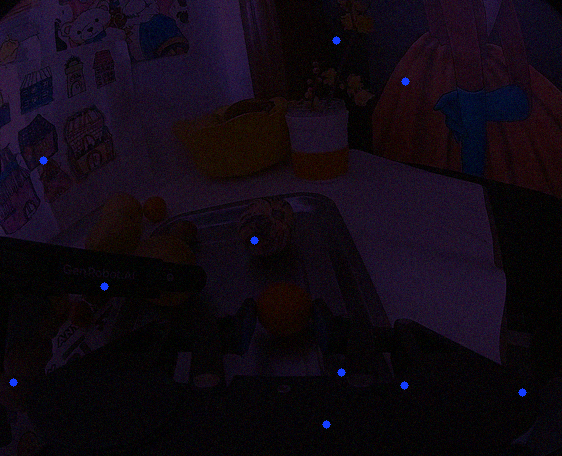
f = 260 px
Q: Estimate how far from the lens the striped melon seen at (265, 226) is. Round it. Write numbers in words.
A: eight inches
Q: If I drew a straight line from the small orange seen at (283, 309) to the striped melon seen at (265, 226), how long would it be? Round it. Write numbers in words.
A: three inches
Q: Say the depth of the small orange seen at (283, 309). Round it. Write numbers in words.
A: five inches
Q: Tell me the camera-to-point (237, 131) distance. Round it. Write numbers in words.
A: twelve inches
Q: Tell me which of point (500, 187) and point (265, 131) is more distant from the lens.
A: point (500, 187)
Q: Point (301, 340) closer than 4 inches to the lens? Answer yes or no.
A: no
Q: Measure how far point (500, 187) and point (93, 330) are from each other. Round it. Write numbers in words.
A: thirty-two inches
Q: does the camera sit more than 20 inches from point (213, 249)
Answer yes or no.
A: no
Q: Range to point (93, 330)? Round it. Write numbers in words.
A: seven inches
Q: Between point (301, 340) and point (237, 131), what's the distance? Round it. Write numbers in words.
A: eleven inches
